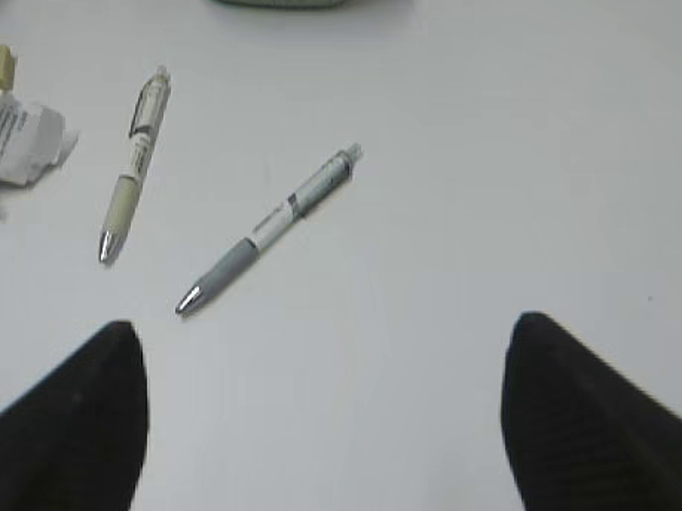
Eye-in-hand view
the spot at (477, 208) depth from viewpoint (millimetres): 413
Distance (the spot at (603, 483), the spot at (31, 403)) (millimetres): 69
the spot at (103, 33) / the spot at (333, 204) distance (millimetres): 212
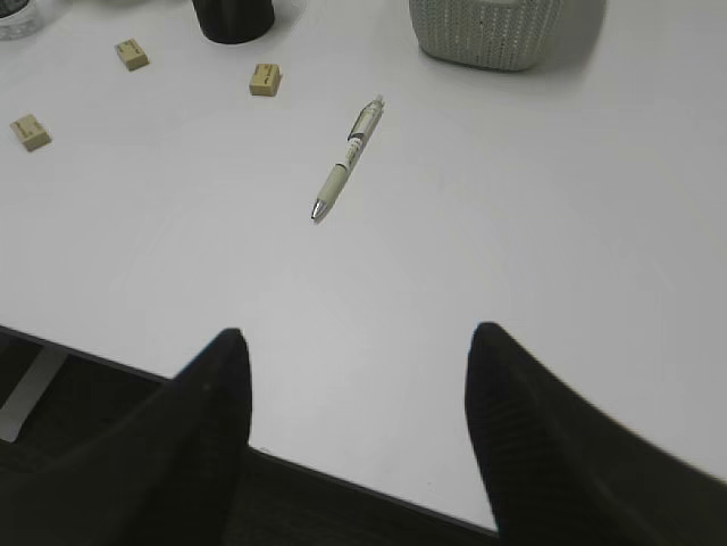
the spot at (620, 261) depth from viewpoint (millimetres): 382
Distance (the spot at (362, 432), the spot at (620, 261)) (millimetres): 209
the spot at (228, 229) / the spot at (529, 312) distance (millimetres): 225
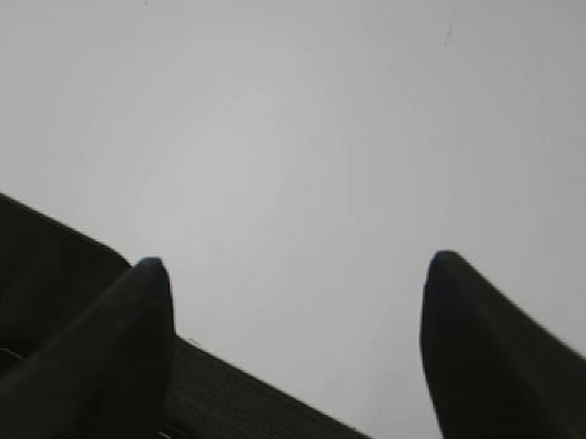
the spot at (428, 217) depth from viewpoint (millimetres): 336
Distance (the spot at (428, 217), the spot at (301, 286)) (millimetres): 78
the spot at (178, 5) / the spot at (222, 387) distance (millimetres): 689
